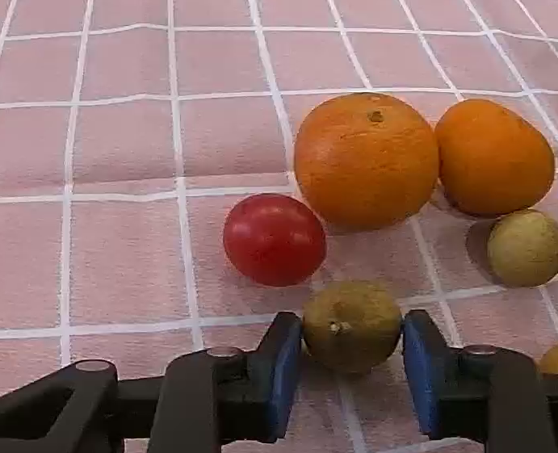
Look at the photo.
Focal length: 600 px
- Pixel <407, 329>: more than 4 inches from the lens or not?
- Yes
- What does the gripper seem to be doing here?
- Picking up a small round fruit
- What depth does the camera see the tomato at <275, 239> at? Reply in plain English.
- The tomato at <275, 239> lies at roughly 6.7 inches from the camera.
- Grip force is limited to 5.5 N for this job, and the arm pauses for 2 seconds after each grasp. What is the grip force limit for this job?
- 5.5 N
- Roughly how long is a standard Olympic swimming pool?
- An Olympic swimming pool is 50 metres long.
- Give the depth of the pink checked cloth at <31, 144> relative to the camera. Reply in plain English.
- The distance from the camera to the pink checked cloth at <31, 144> is 8.0 inches.
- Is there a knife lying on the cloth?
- No, there is no knife in view.
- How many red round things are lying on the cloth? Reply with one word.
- One
